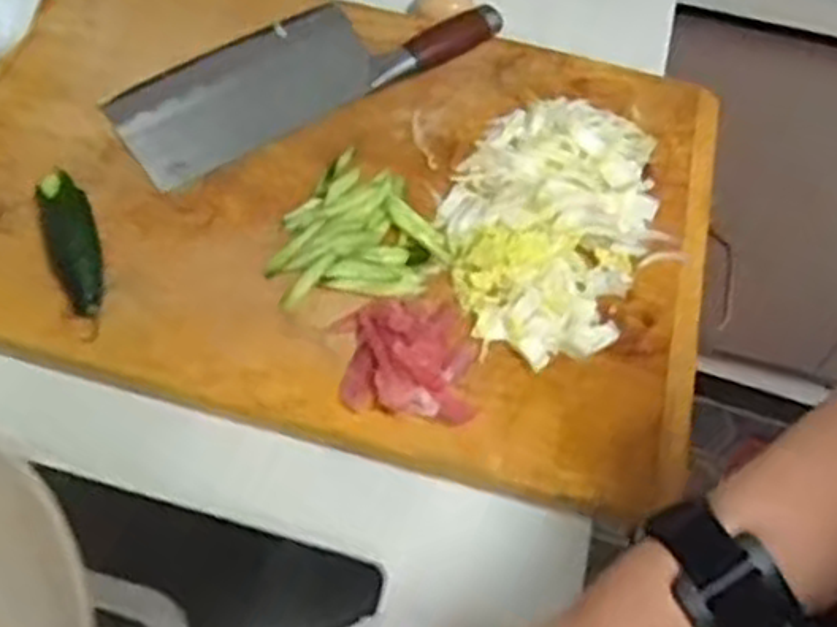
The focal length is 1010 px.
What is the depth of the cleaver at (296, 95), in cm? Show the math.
Edges: (145, 173), (496, 9)
Physical span: about 30.3 cm
Apparent span = sqrt((496 - 145)^2 + (173 - 9)^2) = 387 px
Distance from the camera = focal length * physical span / apparent span = 1010 * 30.3 / 387 = 79.1 cm
